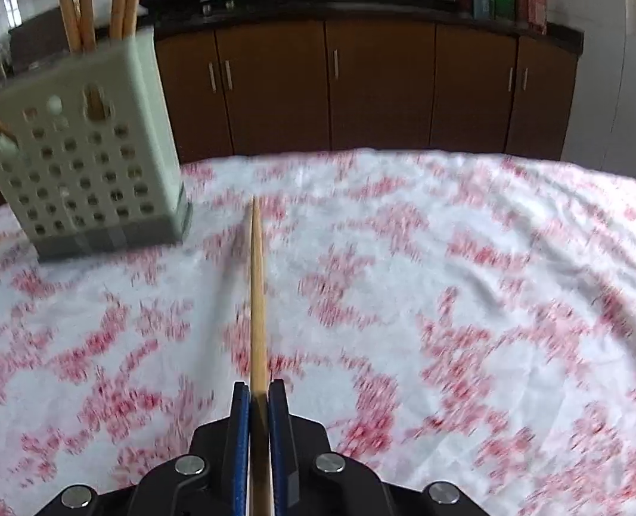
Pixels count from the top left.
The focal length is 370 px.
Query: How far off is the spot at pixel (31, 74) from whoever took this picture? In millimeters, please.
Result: 139 millimeters
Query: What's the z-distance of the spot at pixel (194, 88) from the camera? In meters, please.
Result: 1.160 meters
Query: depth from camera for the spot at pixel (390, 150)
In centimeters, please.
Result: 141.1 centimeters
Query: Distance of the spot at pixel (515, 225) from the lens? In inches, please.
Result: 10.3 inches
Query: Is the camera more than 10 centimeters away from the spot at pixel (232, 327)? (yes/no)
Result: Yes
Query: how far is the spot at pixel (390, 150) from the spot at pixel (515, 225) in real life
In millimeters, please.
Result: 1226 millimeters
